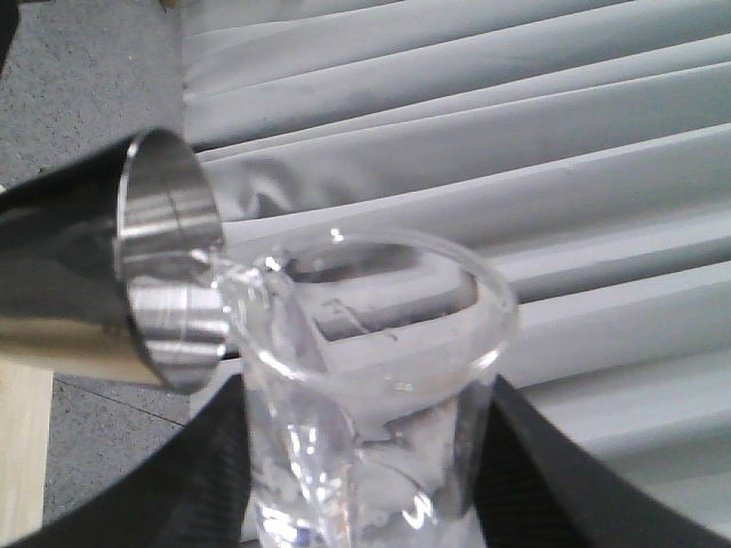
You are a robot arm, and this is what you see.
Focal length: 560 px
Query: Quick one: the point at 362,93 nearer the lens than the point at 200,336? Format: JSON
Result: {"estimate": false}
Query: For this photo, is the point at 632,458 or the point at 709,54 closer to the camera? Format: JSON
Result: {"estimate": "point at 632,458"}
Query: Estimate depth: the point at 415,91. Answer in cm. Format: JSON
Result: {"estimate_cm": 75.4}
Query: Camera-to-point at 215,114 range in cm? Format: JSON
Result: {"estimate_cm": 78.0}
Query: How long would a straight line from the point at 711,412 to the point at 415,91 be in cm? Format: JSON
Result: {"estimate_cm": 50.4}
